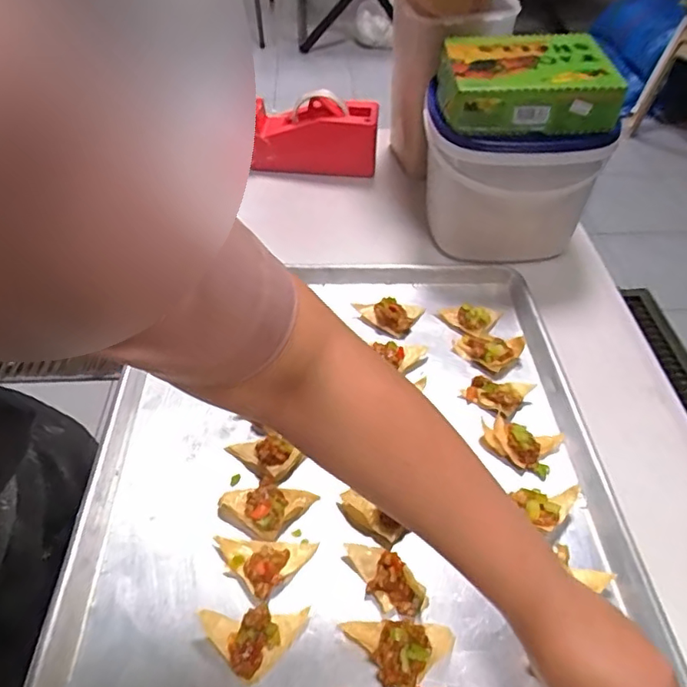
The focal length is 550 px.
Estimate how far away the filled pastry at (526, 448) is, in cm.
53.5
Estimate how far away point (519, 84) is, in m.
0.614
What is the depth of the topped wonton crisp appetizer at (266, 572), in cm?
44.5
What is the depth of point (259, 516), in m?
0.464
